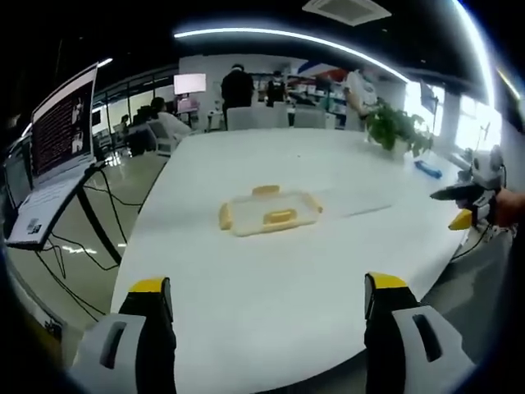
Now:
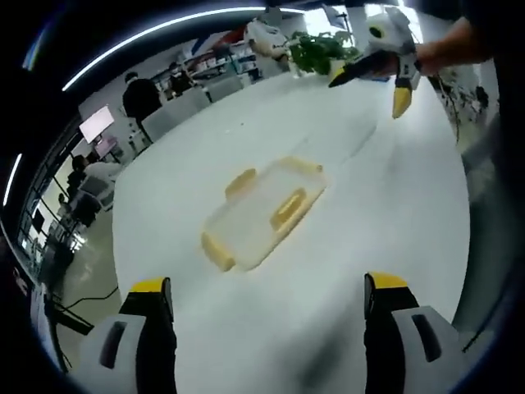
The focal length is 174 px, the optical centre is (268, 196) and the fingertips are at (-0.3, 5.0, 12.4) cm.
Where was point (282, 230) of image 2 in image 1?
[268, 226]
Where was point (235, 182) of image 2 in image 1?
[262, 188]
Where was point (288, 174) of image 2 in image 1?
[298, 201]
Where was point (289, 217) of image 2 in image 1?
[278, 222]
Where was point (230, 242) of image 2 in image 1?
[236, 217]
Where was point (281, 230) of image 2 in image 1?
[267, 226]
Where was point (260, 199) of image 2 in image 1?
[270, 206]
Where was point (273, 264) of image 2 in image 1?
[253, 242]
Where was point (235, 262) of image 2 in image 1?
[231, 228]
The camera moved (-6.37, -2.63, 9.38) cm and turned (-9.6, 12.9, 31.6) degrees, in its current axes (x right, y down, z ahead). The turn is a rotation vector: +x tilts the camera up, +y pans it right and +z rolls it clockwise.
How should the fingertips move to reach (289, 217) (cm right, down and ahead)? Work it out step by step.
Match in image 1: (278, 222)
Lens distortion: small
Without the rotation = (278, 222) rotated by (9.6, -12.9, -31.6) degrees = (245, 196)
Shift in x = 245 − 289 = -44 px
Pixels from centre = 245 − 268 = -23 px
Depth = (focal length × move right − pixels from centre × move ahead) / shift = (174 × (-6.37) − (-23) × 9.38) / (-44) = (-1108.38 − (-215.74)) / (-44) = -892.64 / (-44) = 20.3 cm
Right of the camera ≈ 2.6 cm
Down from the camera ≈ 2.4 cm
Offset = (right, down, depth) − fingertips = (2.6, 2.4, 20.3) − (-0.3, 5.0, 12.4) = (2.9, -2.6, 7.9) cm
Would closing now pinch that exact spot? no
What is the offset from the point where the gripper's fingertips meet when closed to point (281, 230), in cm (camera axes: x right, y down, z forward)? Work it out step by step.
Match in image 1: (267, 226)
Lens distortion: small
Without the rotation = (267, 226) rotated by (9.6, -12.9, -31.6) degrees = (238, 205)
Shift in x = 238 − 281 = -43 px
Pixels from centre = 238 − 268 = -30 px
Depth = (focal length × move right − pixels from centre × move ahead) / shift = (174 × (-6.37) − (-30) × 9.38) / (-43) = (-1108.38 − (-281.4)) / (-43) = -826.98 / (-43) = 19.2 cm
Right of the camera = (x − centre x) × depth / focal length = (281 − 268) × 19.2 / 174 = 1.4 cm
Down from the camera = (y − centre y) × depth / focal length = (230 − 196) × 19.2 / 174 = 3.8 cm
Offset = (right, down, depth) − fingertips = (1.4, 3.8, 19.2) − (-0.3, 5.0, 12.4) = (1.7, -1.2, 6.8) cm
Would closing now pinch that exact spot? no
